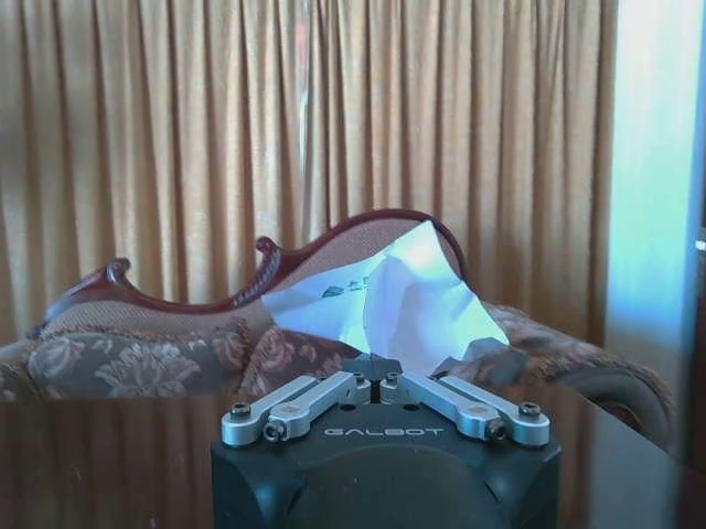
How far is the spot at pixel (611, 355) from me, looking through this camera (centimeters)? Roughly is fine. 94cm
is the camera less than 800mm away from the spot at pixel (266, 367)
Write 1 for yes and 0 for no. 0
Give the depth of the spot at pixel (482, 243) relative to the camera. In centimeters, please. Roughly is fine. 234cm
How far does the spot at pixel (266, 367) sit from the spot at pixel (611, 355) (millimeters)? 978mm
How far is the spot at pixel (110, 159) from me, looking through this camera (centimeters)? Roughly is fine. 213cm
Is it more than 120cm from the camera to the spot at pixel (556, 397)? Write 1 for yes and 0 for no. 0
